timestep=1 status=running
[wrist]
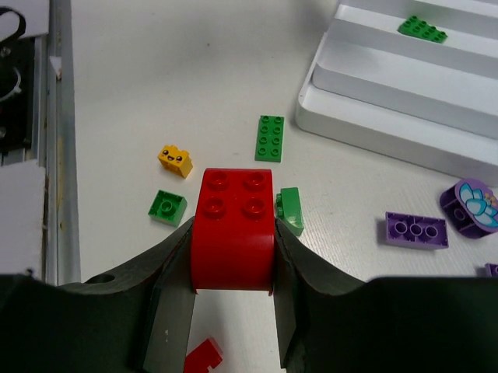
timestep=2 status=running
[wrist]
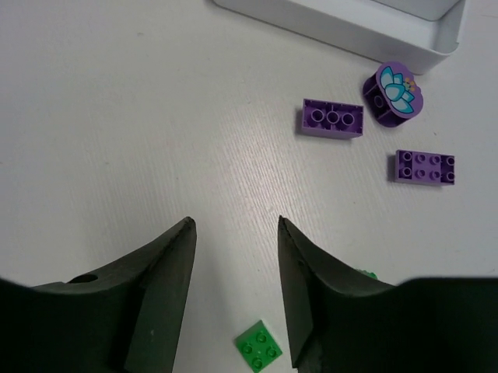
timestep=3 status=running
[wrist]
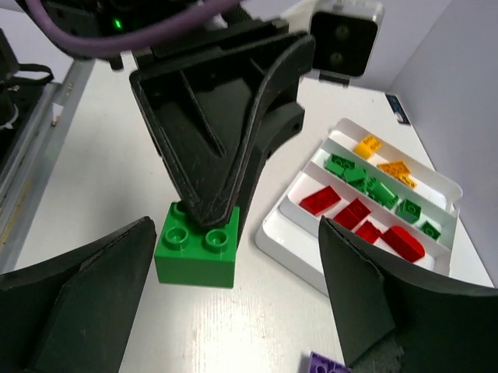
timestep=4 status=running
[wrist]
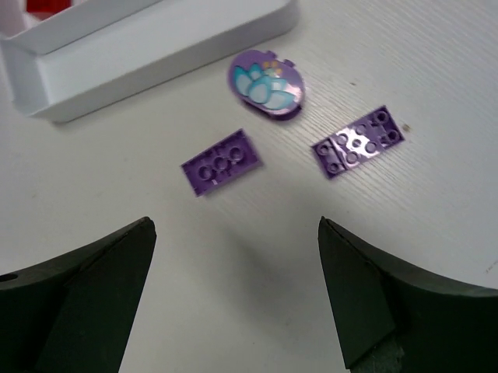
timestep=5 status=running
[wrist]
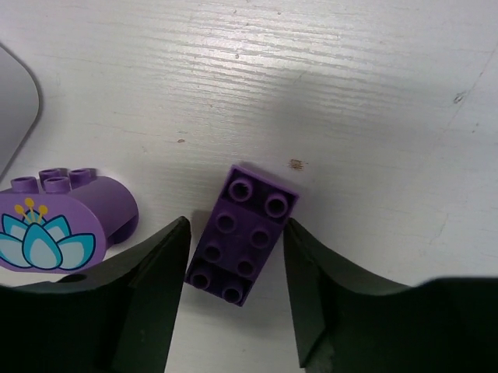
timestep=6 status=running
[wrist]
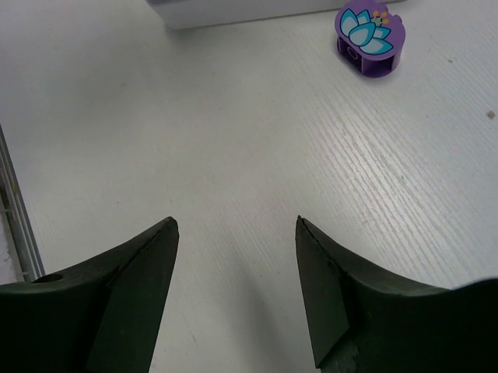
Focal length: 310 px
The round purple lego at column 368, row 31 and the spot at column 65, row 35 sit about 40 centimeters from each other.
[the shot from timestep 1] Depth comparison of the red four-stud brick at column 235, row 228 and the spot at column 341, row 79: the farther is the spot at column 341, row 79.
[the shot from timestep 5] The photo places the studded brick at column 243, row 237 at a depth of 14 centimeters.
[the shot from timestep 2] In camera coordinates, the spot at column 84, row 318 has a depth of 5 centimeters.
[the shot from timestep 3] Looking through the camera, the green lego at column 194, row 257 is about 12 centimeters away.
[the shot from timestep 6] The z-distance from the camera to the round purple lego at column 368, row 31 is 25 centimeters.
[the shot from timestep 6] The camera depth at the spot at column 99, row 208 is 36 centimeters.
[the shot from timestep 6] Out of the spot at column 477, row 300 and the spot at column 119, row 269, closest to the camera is the spot at column 477, row 300.
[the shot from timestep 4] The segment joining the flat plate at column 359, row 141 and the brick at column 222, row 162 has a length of 11 centimeters.
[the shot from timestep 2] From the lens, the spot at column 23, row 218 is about 29 centimeters away.
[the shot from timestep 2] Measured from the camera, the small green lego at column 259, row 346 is 28 centimeters away.
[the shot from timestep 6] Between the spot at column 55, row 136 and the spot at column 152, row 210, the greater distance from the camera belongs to the spot at column 55, row 136.
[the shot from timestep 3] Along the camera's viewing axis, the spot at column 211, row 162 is 14 centimeters out.
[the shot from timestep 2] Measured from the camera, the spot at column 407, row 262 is 32 centimeters away.
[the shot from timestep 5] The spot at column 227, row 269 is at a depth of 14 centimeters.
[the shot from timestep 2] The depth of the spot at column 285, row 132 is 33 centimeters.
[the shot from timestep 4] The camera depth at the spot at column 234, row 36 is 24 centimeters.
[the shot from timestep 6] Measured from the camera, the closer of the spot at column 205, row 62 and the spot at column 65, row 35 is the spot at column 205, row 62.
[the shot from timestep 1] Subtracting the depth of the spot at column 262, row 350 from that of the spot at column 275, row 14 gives 19 centimeters.
